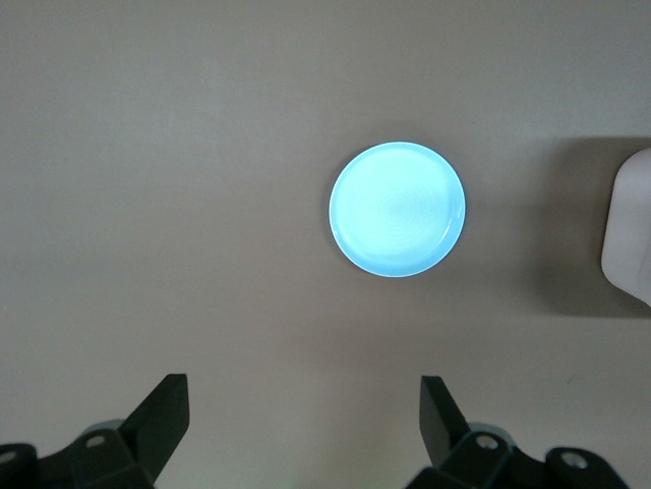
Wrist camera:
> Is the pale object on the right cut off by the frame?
Yes, it runs past the right edge of the photo.
> Is pixel <331, 169> less than 30 inches out from the lens?
Yes.
> Which sits closer to the camera, the spot near <631, 228> or pixel <392, 433>, in this frame?
The spot near <631, 228>.
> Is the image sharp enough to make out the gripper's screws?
Yes, the screws on both fingers are clear enough to see.
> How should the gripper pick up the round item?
Grip it gently by the rim.
> Does pixel <585, 123> fall at a range of less than 10 inches from the camera?
No.
